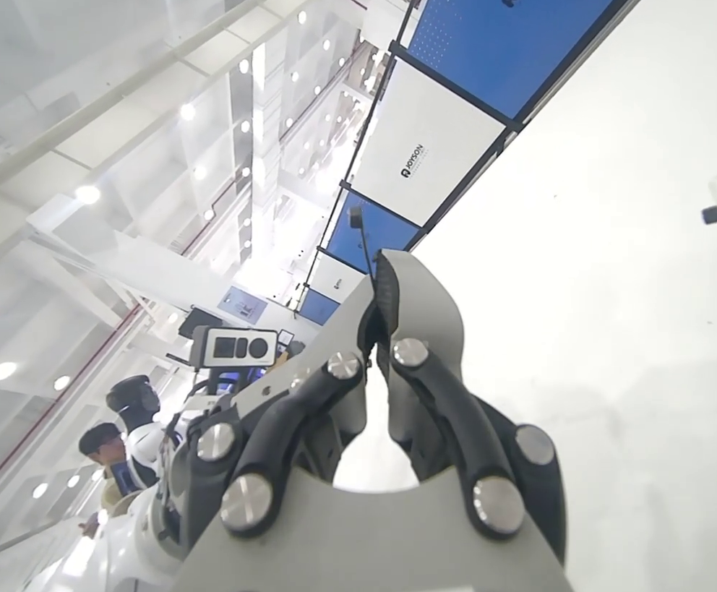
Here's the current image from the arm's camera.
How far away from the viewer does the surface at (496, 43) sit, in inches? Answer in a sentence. The distance between the lens and the surface at (496, 43) is 73.5in.
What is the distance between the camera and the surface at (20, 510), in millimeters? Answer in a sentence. The surface at (20, 510) lies at roughly 6787mm from the camera.
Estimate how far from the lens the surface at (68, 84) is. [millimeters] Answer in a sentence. Measured from the camera, the surface at (68, 84) is 5463mm away.
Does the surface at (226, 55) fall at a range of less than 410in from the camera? Yes
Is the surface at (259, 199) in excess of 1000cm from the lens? No
